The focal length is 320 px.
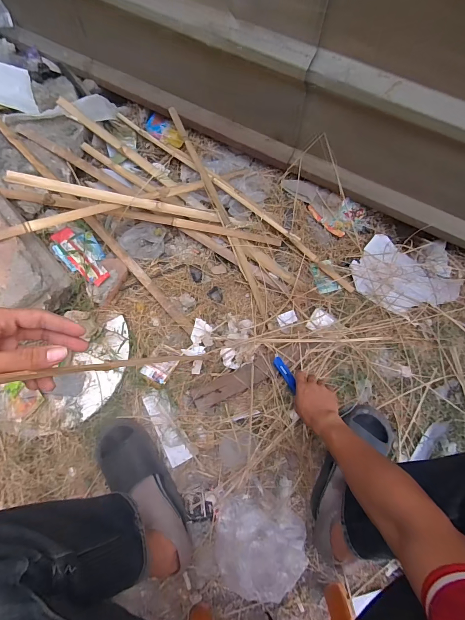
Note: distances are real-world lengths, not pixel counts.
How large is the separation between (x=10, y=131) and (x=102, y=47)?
0.393 meters

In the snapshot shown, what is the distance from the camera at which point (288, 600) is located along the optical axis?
65.8 centimetres

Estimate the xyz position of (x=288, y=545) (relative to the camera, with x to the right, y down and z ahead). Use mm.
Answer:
(114, 483, 652)

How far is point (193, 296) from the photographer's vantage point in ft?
2.866

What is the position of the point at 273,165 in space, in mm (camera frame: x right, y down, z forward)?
(125, -441, 970)

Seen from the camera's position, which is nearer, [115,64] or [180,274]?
[180,274]

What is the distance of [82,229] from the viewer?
2.845 ft

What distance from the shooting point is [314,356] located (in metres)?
0.804

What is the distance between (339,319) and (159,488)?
0.585 m

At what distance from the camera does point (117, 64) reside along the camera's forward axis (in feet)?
3.329

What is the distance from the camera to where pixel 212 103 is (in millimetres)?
991

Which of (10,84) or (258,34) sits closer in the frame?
(258,34)

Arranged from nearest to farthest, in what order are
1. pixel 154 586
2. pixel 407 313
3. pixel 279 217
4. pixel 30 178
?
1. pixel 154 586
2. pixel 30 178
3. pixel 407 313
4. pixel 279 217

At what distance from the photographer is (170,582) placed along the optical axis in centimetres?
66.5

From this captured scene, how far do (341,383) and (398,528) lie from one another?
42.4 centimetres

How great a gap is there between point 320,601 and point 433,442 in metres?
0.416

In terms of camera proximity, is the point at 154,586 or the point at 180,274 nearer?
the point at 154,586

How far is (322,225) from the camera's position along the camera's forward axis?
0.956m

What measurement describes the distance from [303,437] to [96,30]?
1288mm

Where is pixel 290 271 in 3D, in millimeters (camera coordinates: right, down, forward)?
(165, -110, 903)

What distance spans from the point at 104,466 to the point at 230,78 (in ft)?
3.484

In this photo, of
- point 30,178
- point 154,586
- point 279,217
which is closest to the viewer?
point 154,586

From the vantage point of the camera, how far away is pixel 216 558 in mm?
677
